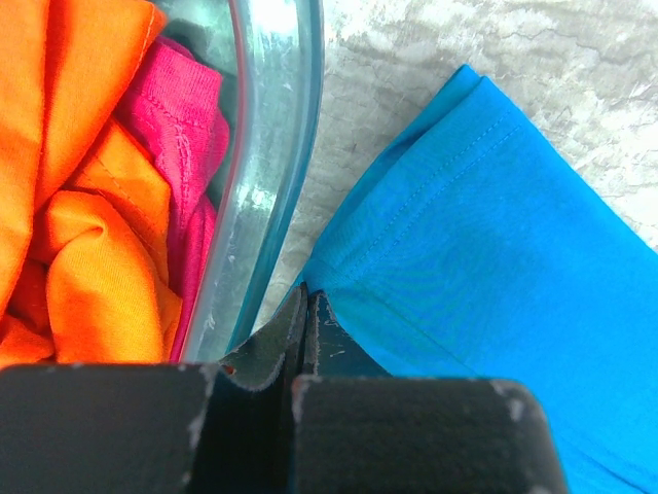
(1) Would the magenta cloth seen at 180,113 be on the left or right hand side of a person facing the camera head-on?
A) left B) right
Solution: B) right
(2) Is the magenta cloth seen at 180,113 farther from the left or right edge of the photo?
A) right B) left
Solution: A) right
